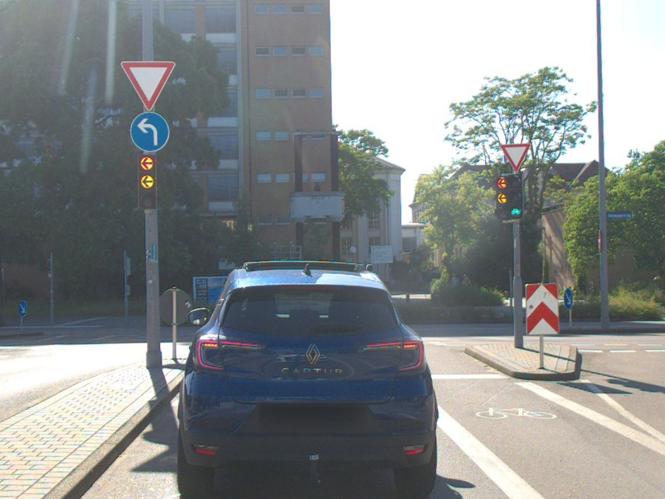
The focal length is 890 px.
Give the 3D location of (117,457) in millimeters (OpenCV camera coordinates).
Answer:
(-1759, 1622, 7173)

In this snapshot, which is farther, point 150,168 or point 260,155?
point 260,155

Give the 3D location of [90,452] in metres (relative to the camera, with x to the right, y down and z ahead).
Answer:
(-1.94, 1.55, 7.04)

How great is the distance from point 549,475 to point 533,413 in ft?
9.91

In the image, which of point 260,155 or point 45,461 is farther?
point 260,155

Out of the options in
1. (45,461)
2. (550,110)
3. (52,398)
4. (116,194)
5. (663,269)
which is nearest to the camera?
(45,461)

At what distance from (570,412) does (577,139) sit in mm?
63201

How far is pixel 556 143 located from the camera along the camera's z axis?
66581 millimetres

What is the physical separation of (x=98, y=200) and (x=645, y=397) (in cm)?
4514

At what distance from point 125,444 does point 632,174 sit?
41160 mm

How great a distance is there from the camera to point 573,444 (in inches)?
325

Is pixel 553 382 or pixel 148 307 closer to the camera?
pixel 553 382

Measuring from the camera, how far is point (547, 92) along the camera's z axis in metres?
71.9

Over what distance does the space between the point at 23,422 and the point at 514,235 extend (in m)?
32.6

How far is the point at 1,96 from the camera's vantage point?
1958 inches

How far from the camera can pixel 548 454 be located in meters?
7.71

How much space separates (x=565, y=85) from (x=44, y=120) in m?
39.3

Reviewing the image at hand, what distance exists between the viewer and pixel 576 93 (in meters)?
69.1

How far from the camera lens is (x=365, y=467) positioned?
5.61 m

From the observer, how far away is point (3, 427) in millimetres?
8065

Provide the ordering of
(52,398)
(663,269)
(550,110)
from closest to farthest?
1. (52,398)
2. (663,269)
3. (550,110)

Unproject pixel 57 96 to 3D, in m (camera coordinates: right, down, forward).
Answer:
(-15.54, -8.21, 49.81)

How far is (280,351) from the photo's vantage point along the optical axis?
222 inches
